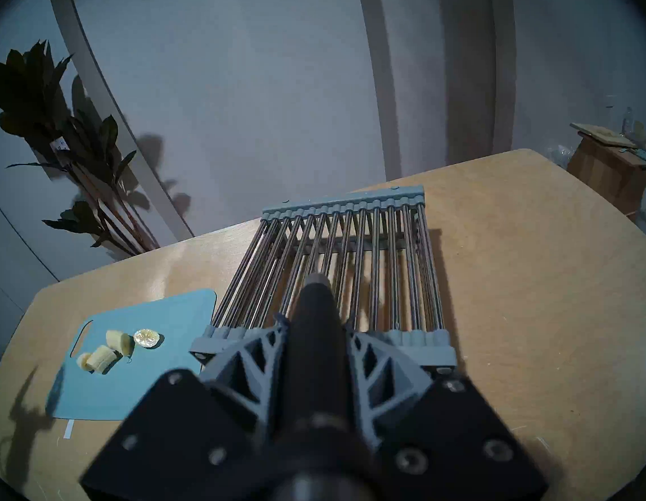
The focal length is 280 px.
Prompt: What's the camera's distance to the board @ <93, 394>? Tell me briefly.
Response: Looks like 30.9 cm.

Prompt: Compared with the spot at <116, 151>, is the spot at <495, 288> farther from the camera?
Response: No

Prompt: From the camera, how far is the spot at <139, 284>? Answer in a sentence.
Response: I'd estimate 46.9 cm.

